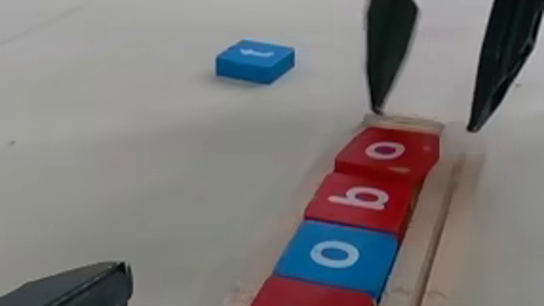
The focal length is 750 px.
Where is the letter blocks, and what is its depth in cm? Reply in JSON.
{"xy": [341, 255], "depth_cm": 23.6}
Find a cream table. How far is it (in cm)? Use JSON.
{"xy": [10, 168], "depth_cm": 29.4}
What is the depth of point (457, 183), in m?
0.29
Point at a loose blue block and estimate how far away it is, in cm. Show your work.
Position in the image: (253, 59)
Endpoints: (218, 56), (291, 67)
Span in the image = √((291 − 218)² + (67 − 56)²) = 74 px
Actual span ≈ 3.7 cm
Depth = focal length × actual span / span in the image = 750 × 3.7 / 74 = 37.5 cm
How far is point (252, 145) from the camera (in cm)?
31.3
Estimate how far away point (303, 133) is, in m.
0.32
